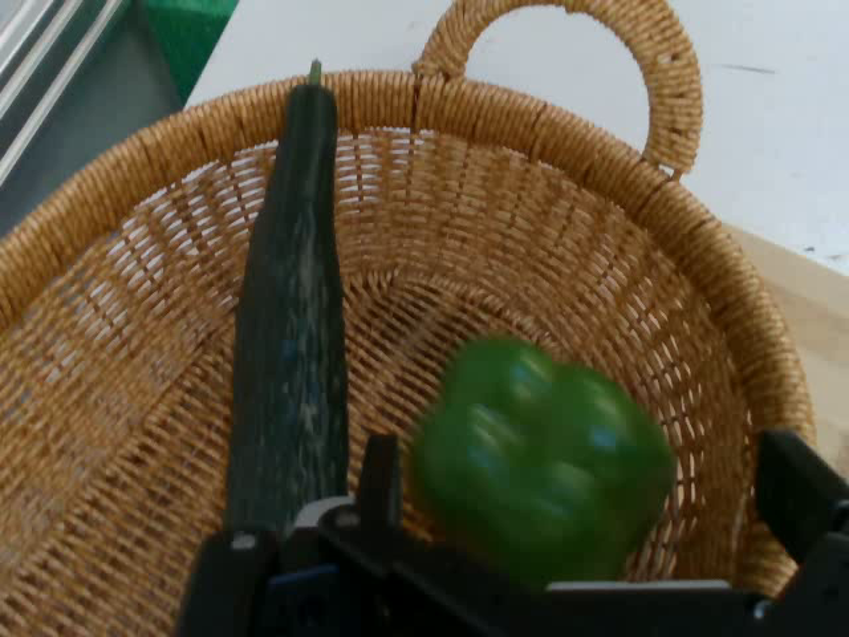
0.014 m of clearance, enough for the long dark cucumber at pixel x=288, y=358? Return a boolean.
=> false
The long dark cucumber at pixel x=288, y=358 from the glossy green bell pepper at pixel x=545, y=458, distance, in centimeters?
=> I get 8.0 cm.
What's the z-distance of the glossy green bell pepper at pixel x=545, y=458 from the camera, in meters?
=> Estimated at 0.230 m.
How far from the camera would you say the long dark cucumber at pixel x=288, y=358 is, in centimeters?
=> That's 23.5 cm.
